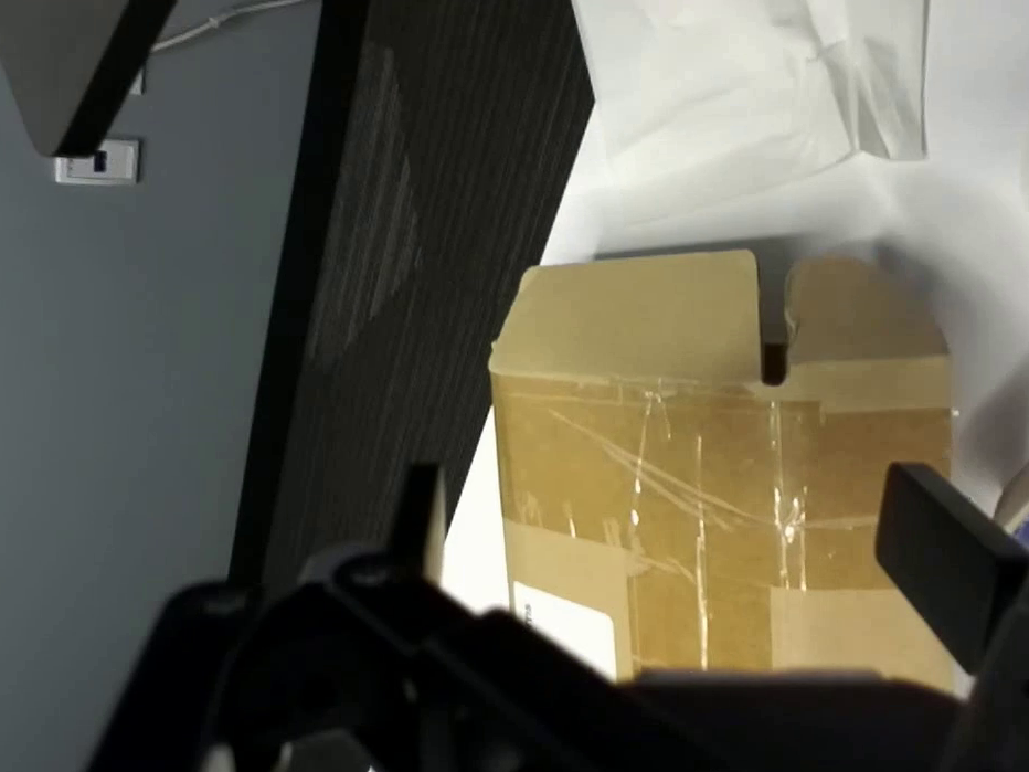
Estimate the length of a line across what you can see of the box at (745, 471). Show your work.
True size ≈ 13.7 cm
Edges: (499, 479), (948, 466)
Apparent size = √((948 - 499)² + (479 - 466)²) = 449 px
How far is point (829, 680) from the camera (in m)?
0.096
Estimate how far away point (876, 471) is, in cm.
19.8
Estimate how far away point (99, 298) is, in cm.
133.1
